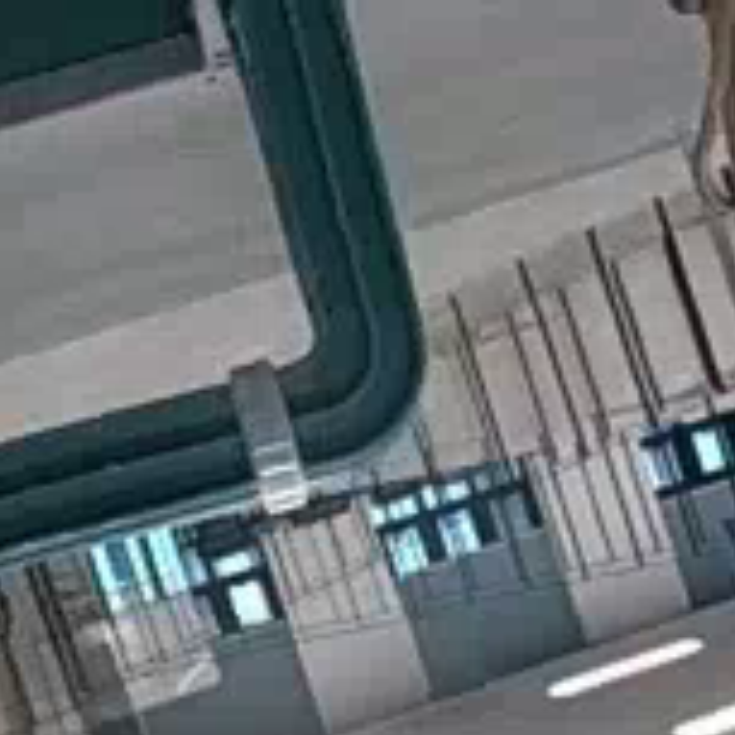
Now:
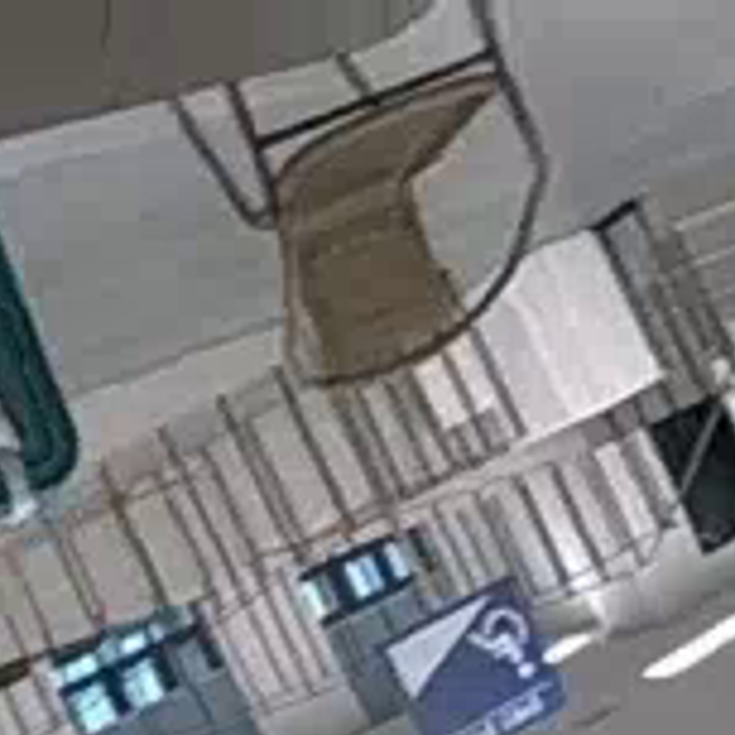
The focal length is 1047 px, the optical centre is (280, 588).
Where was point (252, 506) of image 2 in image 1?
[607, 357]
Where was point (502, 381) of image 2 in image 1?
out of view
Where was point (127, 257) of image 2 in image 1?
[514, 58]
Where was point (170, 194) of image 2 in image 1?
out of view
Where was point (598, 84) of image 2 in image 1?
out of view
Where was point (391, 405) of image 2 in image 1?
out of view
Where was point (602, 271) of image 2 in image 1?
out of view
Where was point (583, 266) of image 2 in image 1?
out of view
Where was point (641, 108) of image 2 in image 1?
out of view
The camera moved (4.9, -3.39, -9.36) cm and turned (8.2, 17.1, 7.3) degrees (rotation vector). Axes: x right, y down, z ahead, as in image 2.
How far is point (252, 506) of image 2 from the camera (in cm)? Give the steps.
Match in image 1: (607, 357)
Lens distortion: small
Without the rotation = (607, 357) rotated by (-8.2, -17.1, -7.3) degrees = (261, 500)
Disparity in x = 261 − 252 = 9 px, too small to triangulate
Depth by eye ≈ 537.4 cm
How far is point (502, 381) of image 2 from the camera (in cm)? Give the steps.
Match in image 1: out of view, so can't triangulate
Depth by eye ≈ 529.7 cm
